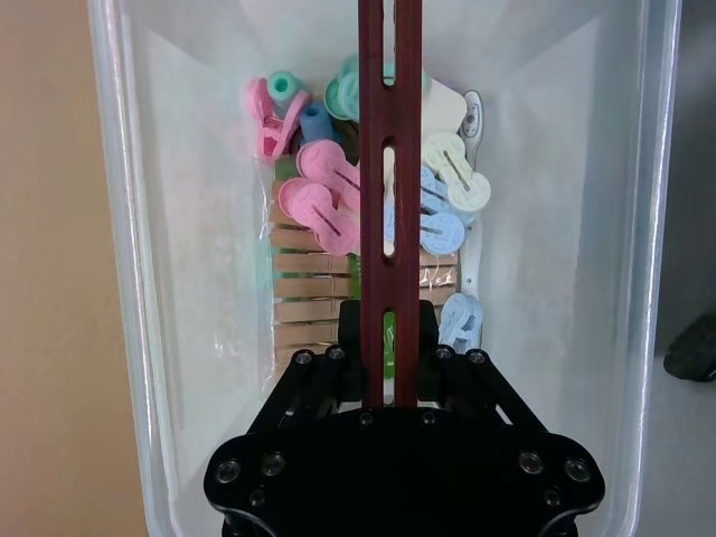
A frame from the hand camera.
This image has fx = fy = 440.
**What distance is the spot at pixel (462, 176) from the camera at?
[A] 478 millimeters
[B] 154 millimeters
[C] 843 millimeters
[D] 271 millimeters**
D

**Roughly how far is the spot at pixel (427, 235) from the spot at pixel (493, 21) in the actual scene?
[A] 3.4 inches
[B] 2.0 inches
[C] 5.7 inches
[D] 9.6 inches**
C

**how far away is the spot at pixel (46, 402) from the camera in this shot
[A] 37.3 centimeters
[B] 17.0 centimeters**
A

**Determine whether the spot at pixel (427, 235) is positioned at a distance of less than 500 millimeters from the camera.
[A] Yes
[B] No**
A

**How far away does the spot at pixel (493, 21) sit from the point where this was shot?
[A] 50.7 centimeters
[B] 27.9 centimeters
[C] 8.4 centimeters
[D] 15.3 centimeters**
B

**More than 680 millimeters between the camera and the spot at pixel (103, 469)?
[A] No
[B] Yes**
A

